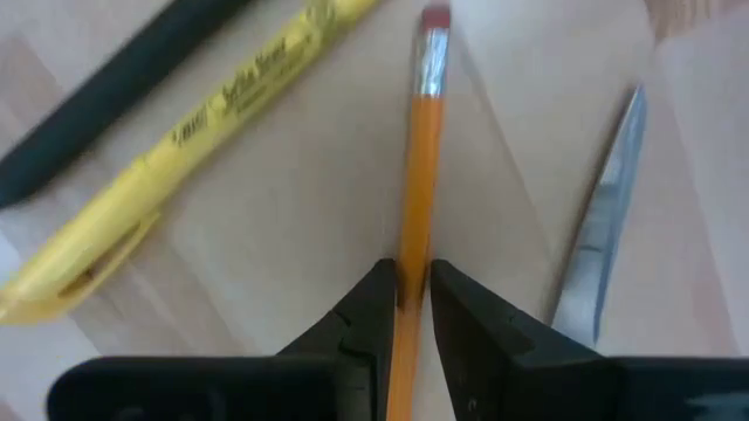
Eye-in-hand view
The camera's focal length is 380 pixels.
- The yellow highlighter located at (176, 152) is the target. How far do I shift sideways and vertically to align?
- left: 2.1 inches / up: 1.5 inches
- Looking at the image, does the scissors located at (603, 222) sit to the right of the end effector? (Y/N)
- Y
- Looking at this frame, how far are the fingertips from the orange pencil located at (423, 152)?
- about 1.5 inches
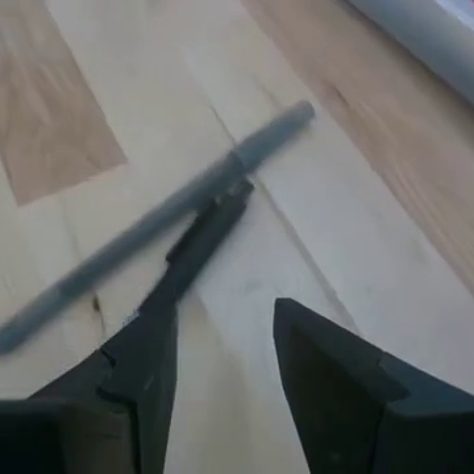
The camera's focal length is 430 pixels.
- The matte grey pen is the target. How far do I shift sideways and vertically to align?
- left: 1.0 inches / up: 0.2 inches
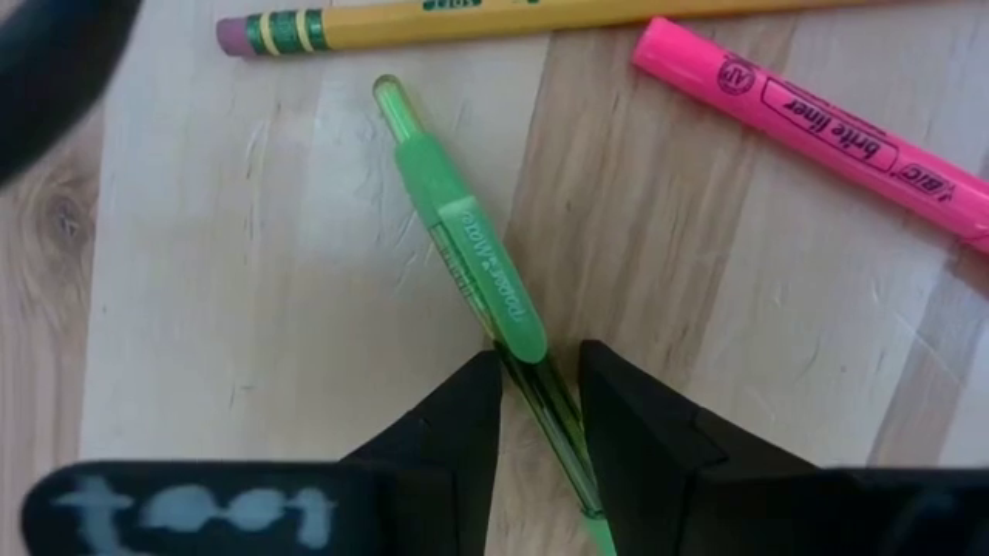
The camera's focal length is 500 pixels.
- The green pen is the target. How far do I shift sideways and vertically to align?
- left: 0.6 inches / up: 1.3 inches
